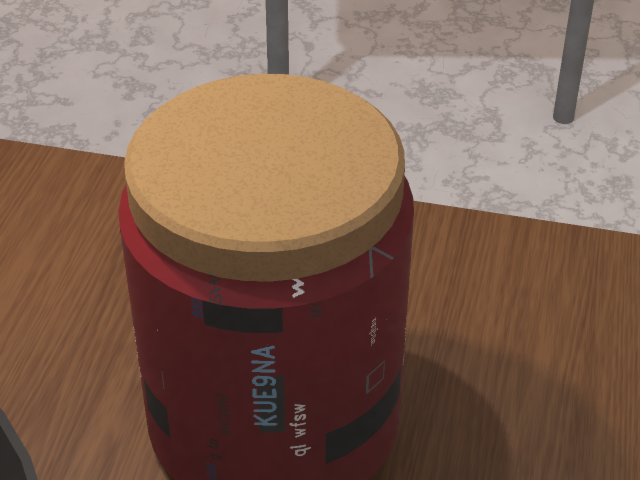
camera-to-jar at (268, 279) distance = 13.7 inches
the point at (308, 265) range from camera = 13.7 inches
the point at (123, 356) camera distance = 18.7 inches
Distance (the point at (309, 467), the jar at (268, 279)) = 3.2 inches
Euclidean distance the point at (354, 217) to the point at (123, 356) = 6.3 inches
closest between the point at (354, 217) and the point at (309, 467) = the point at (354, 217)
